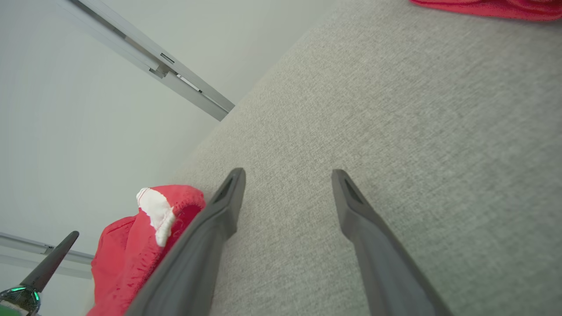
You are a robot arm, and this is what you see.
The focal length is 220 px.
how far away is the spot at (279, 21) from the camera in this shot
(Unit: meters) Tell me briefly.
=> From the lens, the spot at (279, 21) is about 0.550 meters away.
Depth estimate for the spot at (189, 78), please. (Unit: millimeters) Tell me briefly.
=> The camera sees the spot at (189, 78) at a depth of 596 millimeters.
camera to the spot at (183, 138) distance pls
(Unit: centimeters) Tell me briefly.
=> The spot at (183, 138) has a depth from the camera of 70.7 centimeters.
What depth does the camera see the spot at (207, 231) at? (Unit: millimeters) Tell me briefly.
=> The depth of the spot at (207, 231) is 73 millimeters.
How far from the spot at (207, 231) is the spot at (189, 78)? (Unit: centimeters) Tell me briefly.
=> The spot at (207, 231) lies at a distance from the spot at (189, 78) of about 62.0 centimeters.
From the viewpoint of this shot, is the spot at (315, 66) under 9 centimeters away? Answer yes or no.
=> no
